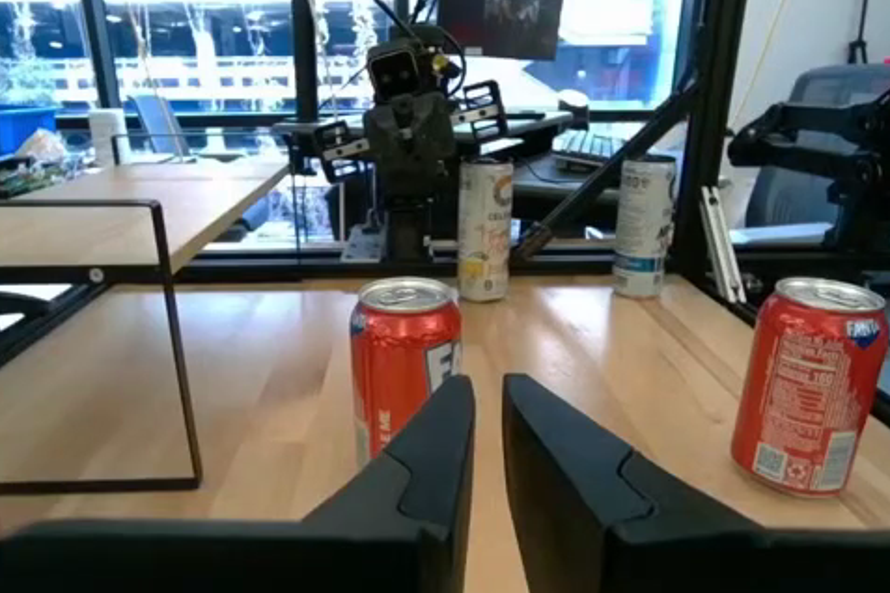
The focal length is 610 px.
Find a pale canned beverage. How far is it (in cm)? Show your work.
Pixel: (486, 176)
Edge pixels: (481, 301), (487, 159)
Span in the image = √((487 - 481)² + (301 - 159)²) = 142 px
Real span ≈ 15.5 cm
Distance = focal length × real span / span in the image = 610 × 15.5 / 142 = 66.6 cm
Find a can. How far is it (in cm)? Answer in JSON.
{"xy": [821, 336], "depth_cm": 32.4}
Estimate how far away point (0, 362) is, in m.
0.530
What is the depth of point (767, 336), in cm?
35.0
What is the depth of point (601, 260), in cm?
77.2
